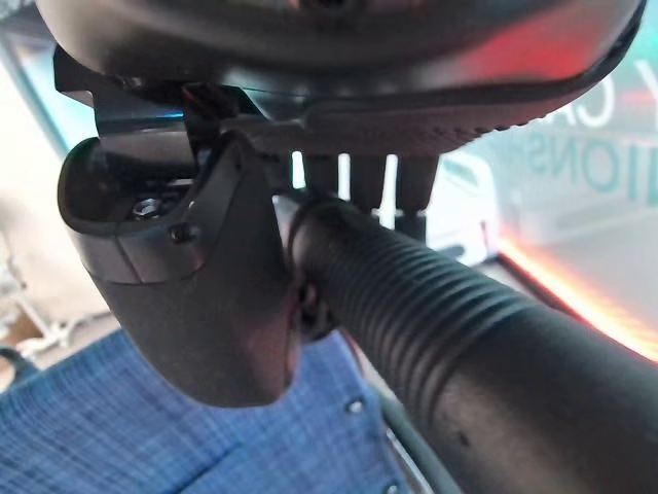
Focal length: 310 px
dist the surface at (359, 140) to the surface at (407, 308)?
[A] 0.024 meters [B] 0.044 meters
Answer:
[B]
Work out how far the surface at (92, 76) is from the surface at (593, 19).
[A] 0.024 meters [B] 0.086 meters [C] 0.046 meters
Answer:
[B]
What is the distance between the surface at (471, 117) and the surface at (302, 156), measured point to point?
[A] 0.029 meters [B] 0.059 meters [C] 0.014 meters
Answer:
[B]
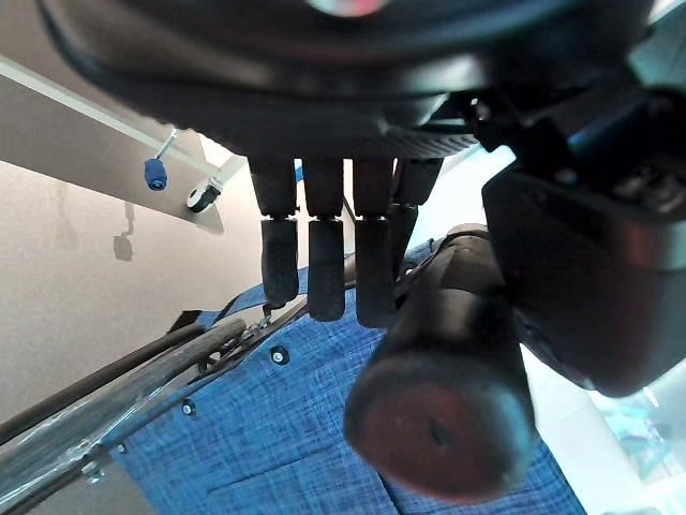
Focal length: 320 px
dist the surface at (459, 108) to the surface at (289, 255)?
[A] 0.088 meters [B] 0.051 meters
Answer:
[A]
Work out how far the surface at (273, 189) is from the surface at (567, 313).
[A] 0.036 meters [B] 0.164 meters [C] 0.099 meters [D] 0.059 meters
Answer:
[C]
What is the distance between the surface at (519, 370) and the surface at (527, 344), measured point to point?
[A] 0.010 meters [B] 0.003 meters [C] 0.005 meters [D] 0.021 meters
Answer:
[D]
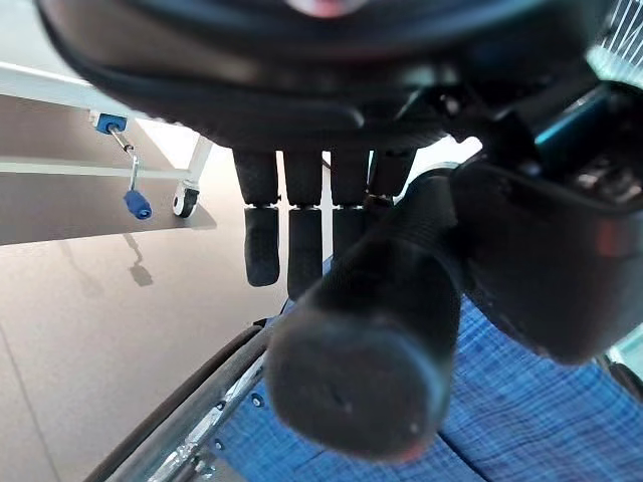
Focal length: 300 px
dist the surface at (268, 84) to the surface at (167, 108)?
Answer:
0.022 meters
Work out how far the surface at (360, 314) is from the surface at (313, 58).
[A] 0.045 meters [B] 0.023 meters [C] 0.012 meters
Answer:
[A]
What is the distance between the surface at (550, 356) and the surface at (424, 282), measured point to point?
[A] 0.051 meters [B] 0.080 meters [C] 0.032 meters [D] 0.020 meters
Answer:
[C]
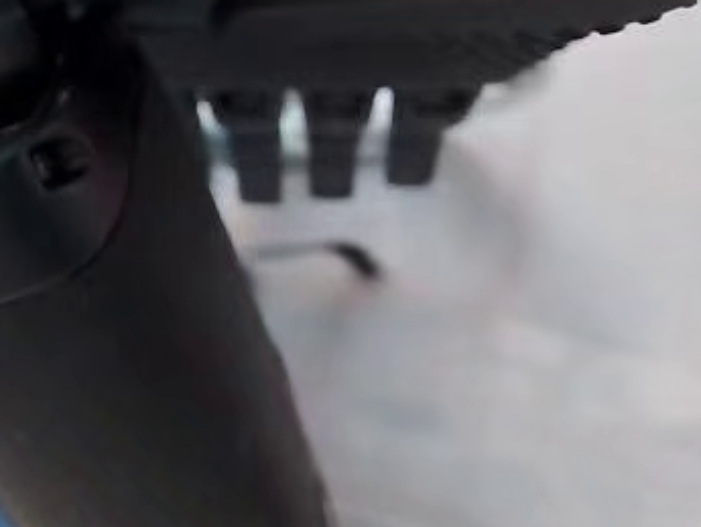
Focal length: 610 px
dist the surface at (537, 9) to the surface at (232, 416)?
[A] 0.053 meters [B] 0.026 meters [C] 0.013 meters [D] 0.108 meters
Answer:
[A]
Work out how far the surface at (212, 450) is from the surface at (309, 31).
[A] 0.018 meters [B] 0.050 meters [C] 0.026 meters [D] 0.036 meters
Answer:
[B]
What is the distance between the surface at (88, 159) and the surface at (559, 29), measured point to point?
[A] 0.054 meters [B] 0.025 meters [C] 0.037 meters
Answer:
[A]
